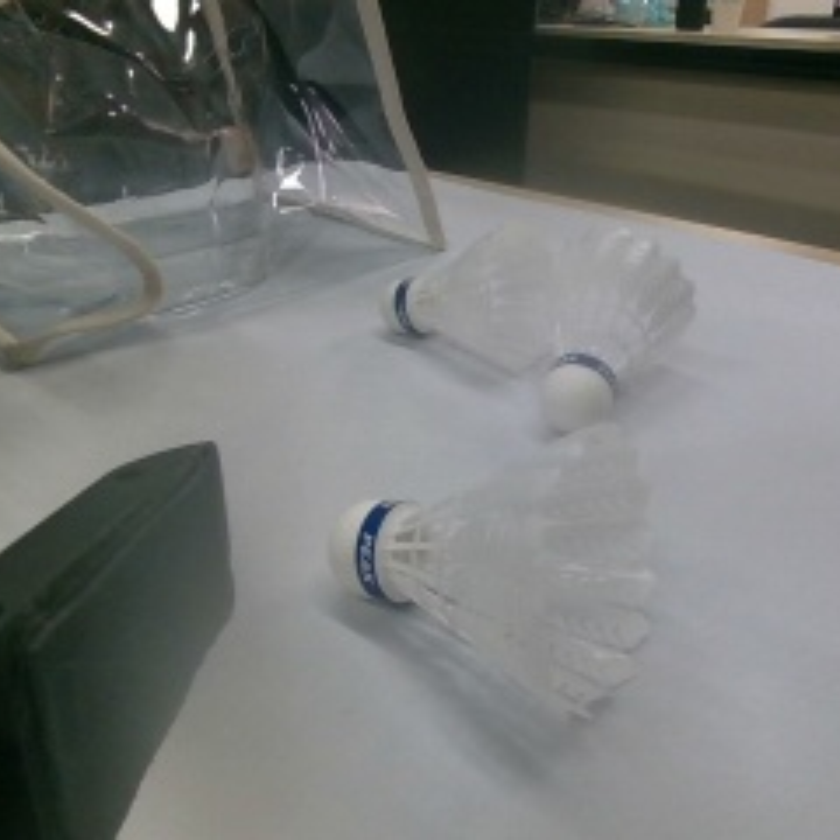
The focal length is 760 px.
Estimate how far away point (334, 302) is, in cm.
39.4
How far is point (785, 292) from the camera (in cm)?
41.3
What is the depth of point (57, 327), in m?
0.329
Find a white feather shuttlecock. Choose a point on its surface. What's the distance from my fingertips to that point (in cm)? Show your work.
Where the fingertips would meet: at (577, 463), depth ≈ 11.2 cm
White feather shuttlecock: at (477, 302), depth ≈ 30.7 cm
Forward = object depth − fingertip depth = 30.7 − 11.2 = 19.5 cm
Right of the fingertips ≈ -2.5 cm
Down from the fingertips ≈ -5.3 cm
Straight-line distance = √(forward² + right² + down²) = √(19.5² + (-2.5)² + (-5.3)²) = 20.4 cm
